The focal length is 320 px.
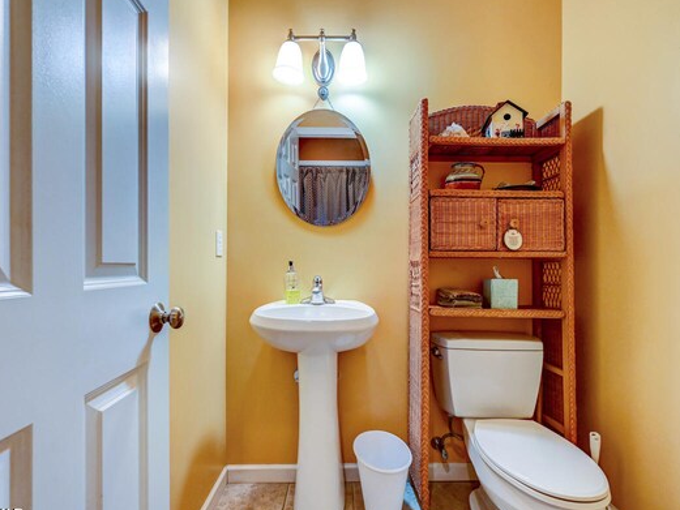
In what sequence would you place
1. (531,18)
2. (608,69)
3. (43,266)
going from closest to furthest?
(43,266)
(608,69)
(531,18)

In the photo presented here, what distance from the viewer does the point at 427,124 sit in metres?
1.32

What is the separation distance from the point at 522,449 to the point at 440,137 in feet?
4.07

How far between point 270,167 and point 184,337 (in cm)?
89

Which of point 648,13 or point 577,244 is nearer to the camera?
point 648,13

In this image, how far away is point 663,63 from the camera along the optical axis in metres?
1.08

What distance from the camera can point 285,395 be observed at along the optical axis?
155cm

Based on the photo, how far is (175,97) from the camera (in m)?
1.09

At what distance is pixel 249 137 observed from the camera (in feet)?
5.22

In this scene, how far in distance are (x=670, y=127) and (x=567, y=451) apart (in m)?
1.17

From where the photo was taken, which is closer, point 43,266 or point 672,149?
point 43,266

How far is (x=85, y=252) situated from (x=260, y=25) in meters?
1.56

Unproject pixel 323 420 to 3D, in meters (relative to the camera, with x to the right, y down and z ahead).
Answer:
(-0.07, 0.68, 1.28)

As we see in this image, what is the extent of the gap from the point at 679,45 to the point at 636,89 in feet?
0.51

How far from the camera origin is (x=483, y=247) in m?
1.33

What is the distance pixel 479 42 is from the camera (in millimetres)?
1590

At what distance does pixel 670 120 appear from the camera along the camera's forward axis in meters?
1.06

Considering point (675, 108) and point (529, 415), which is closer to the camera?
point (675, 108)

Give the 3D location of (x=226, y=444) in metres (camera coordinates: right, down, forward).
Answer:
(-0.55, 0.92, 1.53)

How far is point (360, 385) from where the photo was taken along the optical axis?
155 centimetres

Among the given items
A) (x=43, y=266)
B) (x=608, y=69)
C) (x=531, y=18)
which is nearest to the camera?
(x=43, y=266)

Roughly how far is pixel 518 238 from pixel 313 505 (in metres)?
1.37

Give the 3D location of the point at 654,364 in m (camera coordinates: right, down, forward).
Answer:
(1.09, 0.38, 1.07)
